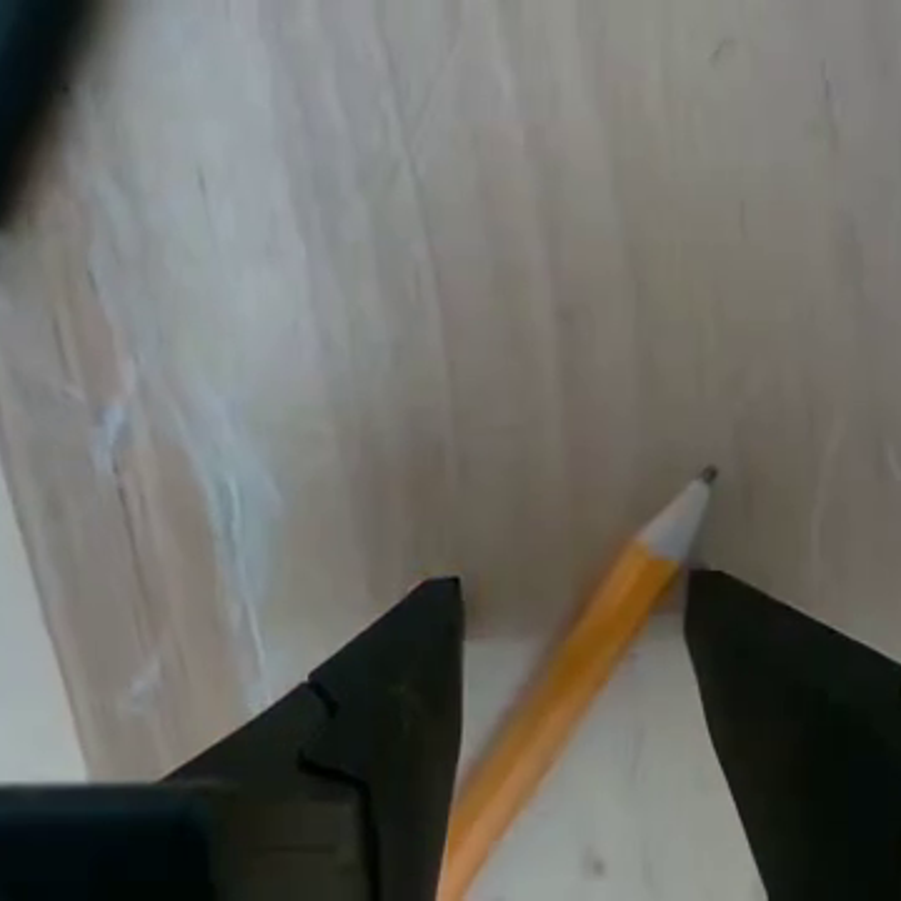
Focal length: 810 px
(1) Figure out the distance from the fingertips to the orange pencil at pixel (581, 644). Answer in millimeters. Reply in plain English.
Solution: Measured from the fingertips, the orange pencil at pixel (581, 644) is 9 mm away.
